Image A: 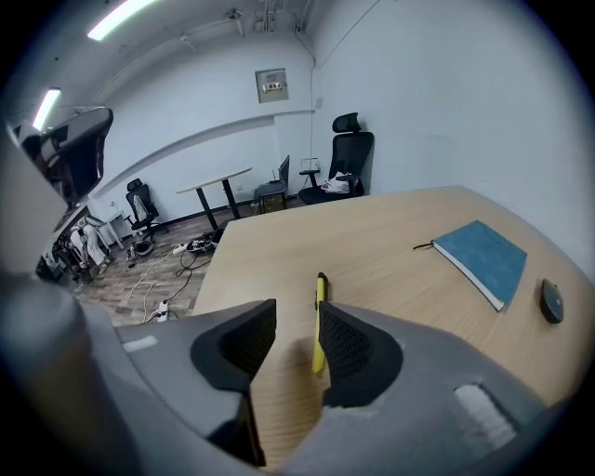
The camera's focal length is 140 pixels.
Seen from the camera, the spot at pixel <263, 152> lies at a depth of 2104mm.
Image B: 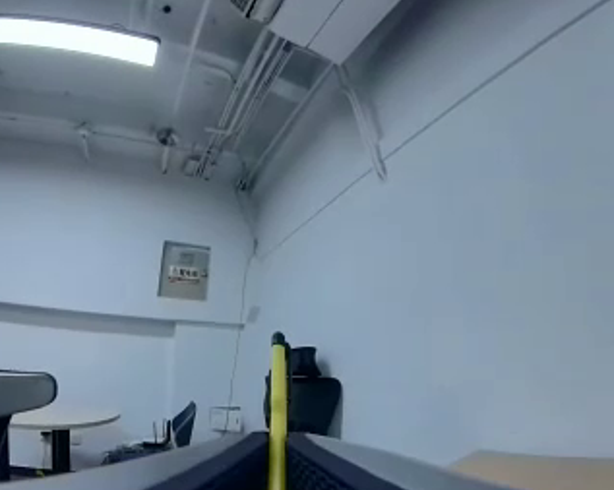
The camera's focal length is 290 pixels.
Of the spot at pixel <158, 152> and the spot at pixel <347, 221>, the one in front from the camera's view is the spot at pixel <347, 221>.
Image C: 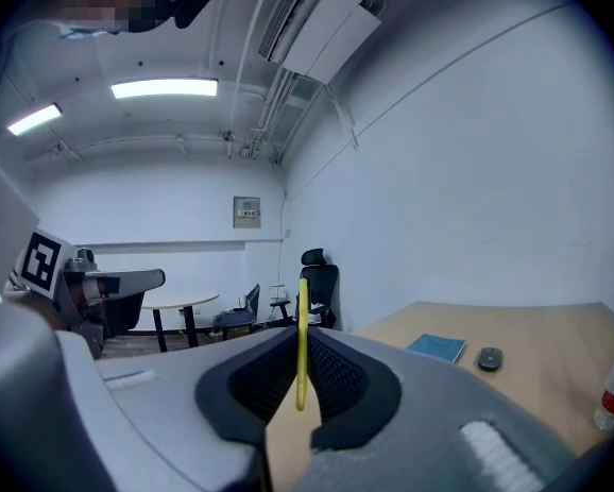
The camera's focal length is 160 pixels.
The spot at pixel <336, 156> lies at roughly 1506mm from the camera.
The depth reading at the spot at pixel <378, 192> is 1110mm.
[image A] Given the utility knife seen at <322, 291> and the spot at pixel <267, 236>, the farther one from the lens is the spot at pixel <267, 236>.
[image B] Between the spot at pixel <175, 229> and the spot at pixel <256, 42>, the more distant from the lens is the spot at pixel <175, 229>.
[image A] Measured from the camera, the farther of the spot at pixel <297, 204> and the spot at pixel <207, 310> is the spot at pixel <297, 204>.
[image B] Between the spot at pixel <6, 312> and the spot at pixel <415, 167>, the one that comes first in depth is the spot at pixel <415, 167>.
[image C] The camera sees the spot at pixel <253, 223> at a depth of 2527mm.
